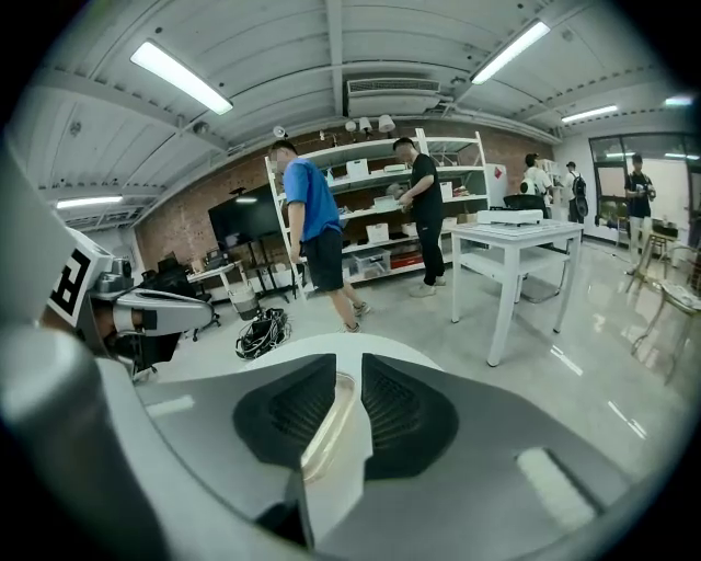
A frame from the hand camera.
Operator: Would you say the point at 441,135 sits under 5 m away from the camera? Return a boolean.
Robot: True
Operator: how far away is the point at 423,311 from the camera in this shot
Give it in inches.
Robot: 58.8
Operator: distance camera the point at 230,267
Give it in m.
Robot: 2.366
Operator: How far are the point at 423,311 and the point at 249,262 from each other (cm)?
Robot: 288.1
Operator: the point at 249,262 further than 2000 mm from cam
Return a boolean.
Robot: True
